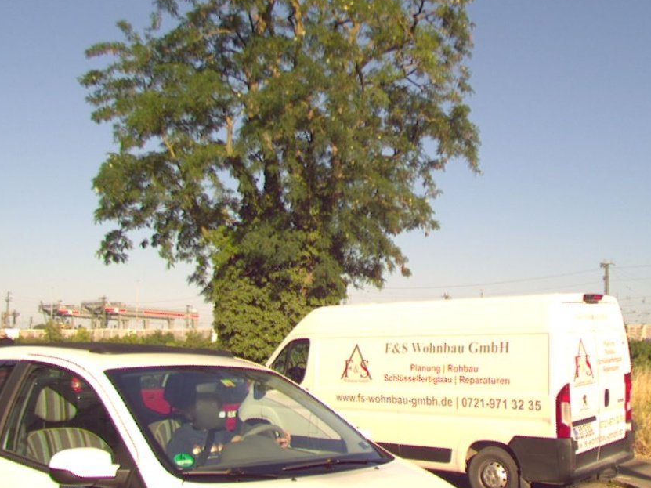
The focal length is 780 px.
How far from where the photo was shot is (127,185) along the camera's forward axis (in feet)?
75.6

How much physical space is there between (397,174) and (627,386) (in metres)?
14.4

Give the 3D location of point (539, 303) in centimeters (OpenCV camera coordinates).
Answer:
(244, 66, 883)

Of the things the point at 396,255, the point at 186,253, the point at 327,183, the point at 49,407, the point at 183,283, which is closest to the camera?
the point at 49,407

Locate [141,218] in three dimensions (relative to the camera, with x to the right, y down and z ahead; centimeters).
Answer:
(-512, -69, 2214)

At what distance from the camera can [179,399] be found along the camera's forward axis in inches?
170

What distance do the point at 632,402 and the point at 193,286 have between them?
17.9m

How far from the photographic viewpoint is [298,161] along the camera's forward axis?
21.0 metres

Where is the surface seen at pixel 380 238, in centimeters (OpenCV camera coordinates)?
(147, -14, 2094)

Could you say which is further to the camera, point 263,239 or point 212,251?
point 212,251

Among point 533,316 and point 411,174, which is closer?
point 533,316

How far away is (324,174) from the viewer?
22.2m

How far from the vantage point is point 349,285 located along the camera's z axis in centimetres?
2290

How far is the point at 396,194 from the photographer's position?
20.2 m

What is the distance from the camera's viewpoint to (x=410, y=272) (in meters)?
22.1

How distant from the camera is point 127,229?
74.2ft

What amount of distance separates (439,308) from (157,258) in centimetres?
1425

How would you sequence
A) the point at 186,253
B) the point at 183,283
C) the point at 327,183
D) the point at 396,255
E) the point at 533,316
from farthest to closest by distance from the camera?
the point at 183,283, the point at 186,253, the point at 396,255, the point at 327,183, the point at 533,316

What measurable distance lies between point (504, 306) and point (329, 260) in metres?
12.6

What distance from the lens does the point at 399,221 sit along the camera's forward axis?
70.3 feet

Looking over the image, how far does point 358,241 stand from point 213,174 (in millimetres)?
6254

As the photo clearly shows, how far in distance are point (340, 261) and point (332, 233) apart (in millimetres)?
1800

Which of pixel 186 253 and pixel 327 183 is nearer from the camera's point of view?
pixel 327 183
